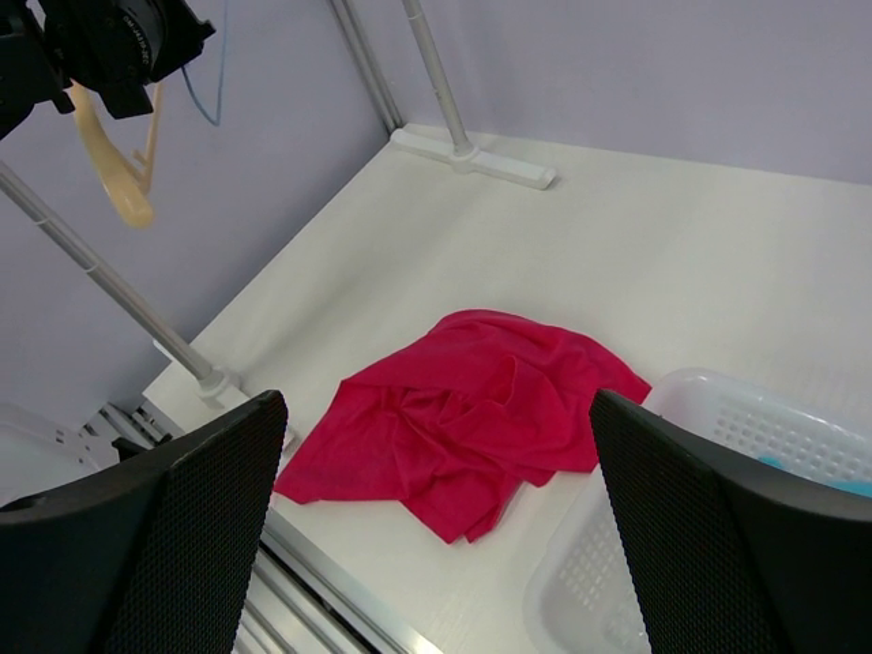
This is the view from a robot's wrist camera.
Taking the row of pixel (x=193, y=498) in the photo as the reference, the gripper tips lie above it.
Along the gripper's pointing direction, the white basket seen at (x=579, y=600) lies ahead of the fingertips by 28 millimeters.
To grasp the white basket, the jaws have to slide right.
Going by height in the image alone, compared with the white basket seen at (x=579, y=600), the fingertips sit higher.
